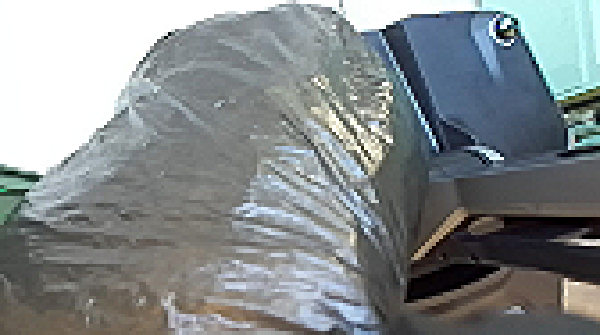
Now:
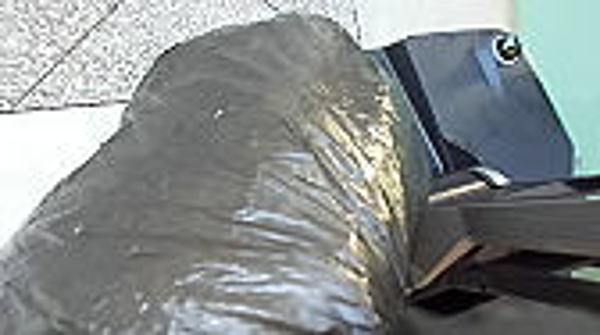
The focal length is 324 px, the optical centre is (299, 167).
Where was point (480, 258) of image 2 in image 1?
[473, 228]
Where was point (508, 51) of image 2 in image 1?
[506, 31]
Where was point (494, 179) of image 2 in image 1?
[490, 158]
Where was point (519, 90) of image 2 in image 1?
[515, 71]
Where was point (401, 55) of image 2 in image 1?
[398, 34]
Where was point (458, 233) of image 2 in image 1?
[451, 204]
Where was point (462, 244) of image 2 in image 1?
[455, 215]
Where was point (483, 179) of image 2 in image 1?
[479, 158]
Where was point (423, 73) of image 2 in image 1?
[419, 53]
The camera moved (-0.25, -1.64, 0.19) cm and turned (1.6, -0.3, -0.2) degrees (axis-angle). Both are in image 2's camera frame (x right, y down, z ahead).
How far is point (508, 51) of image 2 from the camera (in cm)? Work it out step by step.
Match in image 1: (506, 31)
Lens distortion: small
Without the rotation = (506, 31) rotated by (-1.6, 0.3, 0.2) degrees = (507, 42)
Shift in y = 42 − 51 = -9 px, too small to triangulate
Depth by eye ≈ 57.6 cm
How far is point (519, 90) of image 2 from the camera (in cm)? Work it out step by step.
Match in image 1: (515, 71)
Lens distortion: small
Without the rotation = (515, 71) rotated by (-1.6, 0.3, 0.2) degrees = (516, 81)
Shift in y = 81 − 90 = -9 px, too small to triangulate
Depth by eye ≈ 57.5 cm
